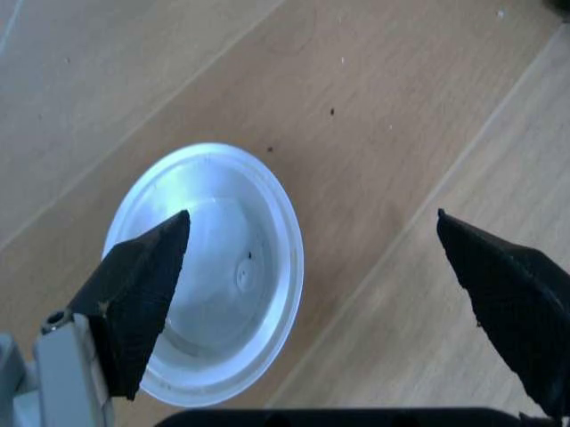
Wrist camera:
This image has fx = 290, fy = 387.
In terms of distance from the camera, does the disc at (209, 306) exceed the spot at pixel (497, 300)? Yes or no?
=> yes
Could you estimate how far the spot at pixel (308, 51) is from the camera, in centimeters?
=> 17.9 cm
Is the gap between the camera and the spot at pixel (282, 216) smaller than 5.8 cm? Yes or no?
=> no
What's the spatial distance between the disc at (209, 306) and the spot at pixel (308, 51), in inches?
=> 5.1 in
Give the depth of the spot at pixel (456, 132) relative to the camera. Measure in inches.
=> 6.5 in
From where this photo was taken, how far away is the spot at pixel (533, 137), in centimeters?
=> 16.4 cm
